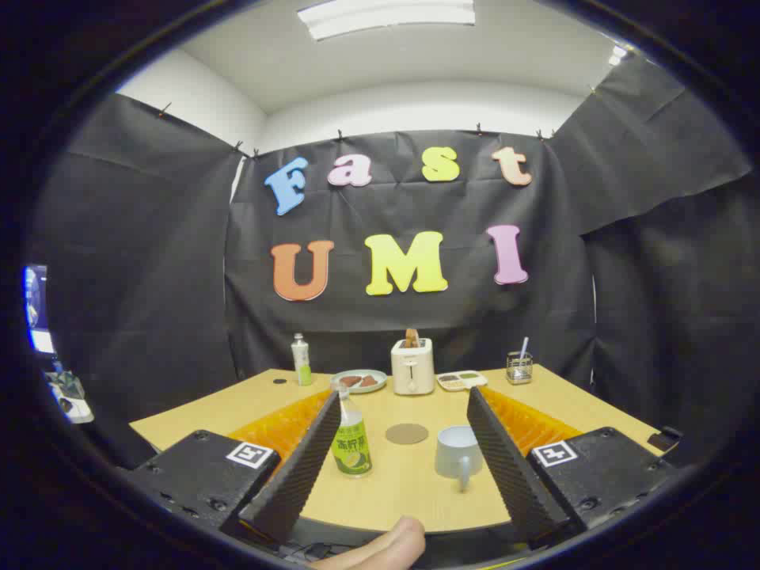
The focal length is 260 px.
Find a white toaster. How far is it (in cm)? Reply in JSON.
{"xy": [412, 366], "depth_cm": 69.8}
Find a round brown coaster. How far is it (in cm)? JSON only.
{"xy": [407, 433], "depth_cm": 46.2}
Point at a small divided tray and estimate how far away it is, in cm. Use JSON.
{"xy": [461, 381], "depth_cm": 76.6}
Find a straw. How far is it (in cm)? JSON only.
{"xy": [524, 347], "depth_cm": 76.9}
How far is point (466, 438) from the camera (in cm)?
31.5
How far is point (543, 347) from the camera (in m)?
0.99
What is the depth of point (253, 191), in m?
1.09
